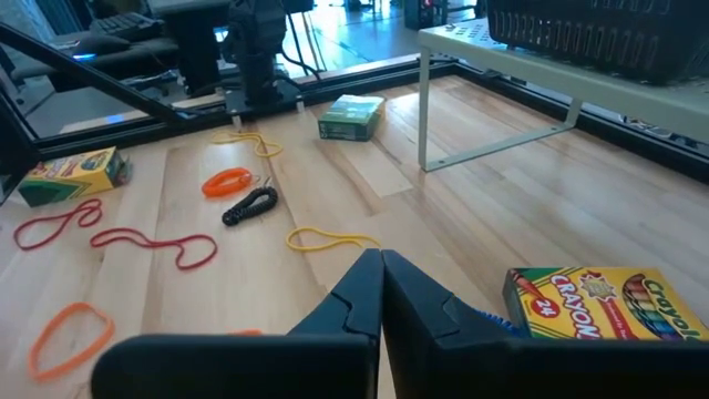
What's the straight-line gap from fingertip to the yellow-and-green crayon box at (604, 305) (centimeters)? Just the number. 18.9
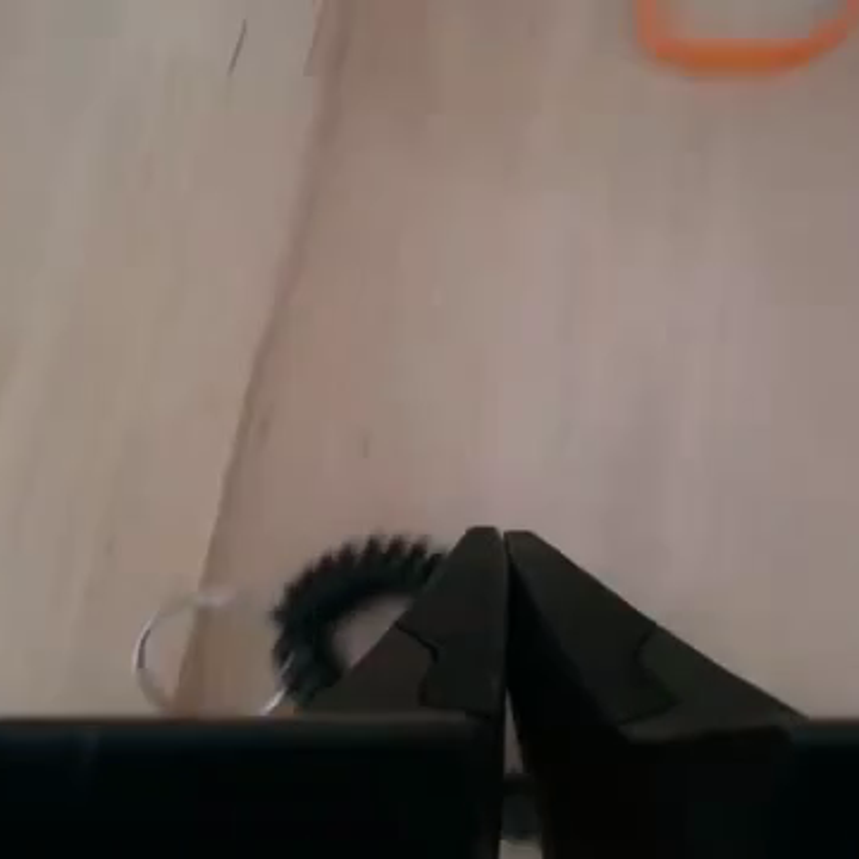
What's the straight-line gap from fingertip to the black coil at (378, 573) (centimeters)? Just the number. 2.6
